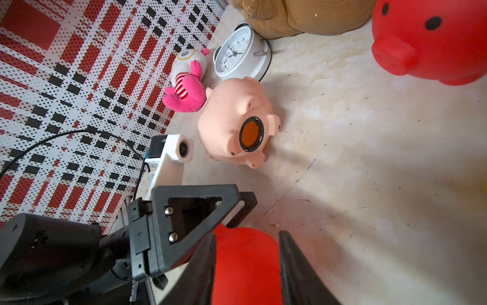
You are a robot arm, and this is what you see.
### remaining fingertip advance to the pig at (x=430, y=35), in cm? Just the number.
7.6

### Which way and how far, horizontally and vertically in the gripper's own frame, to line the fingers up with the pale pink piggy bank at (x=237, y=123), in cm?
1.1 to the left; 2.2 up

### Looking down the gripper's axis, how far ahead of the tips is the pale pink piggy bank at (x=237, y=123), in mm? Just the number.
138

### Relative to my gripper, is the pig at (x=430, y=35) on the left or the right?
right

